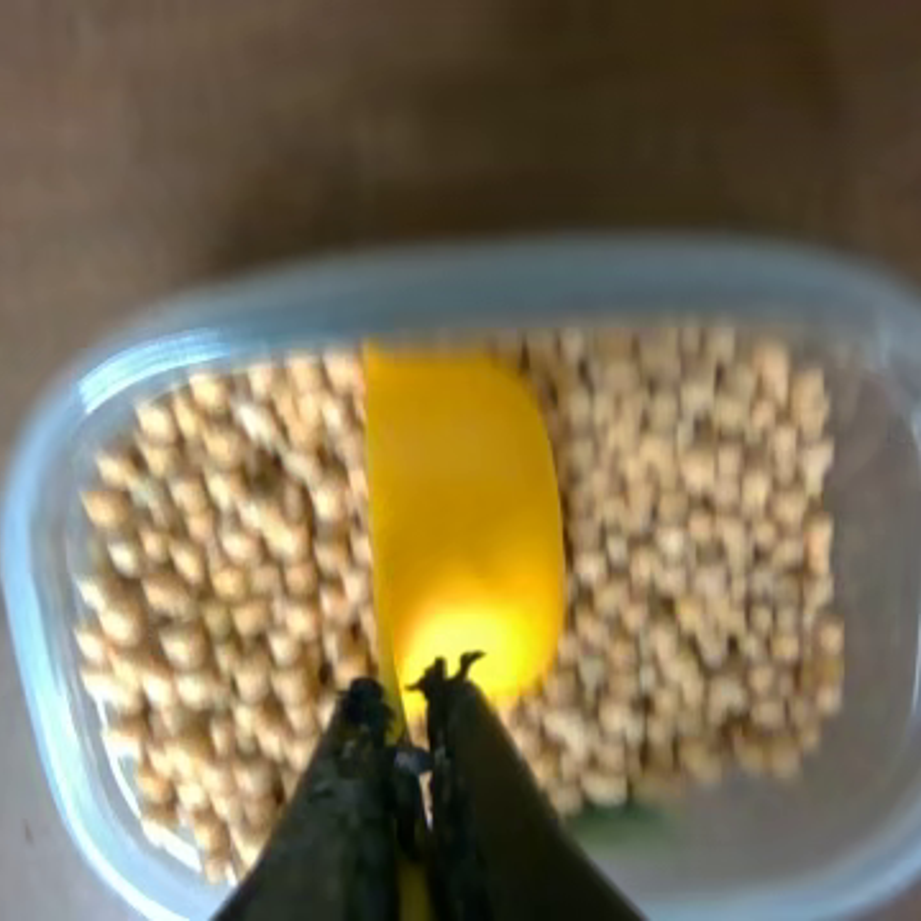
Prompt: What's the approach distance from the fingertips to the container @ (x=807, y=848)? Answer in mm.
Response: 33 millimetres.

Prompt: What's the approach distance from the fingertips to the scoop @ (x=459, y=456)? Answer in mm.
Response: 47 millimetres.

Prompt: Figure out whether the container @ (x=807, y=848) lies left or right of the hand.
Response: Right.

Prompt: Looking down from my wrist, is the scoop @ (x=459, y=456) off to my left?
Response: No.

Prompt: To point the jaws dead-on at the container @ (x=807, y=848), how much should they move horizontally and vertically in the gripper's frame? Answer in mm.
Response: Right 75 millimetres and down 53 millimetres.

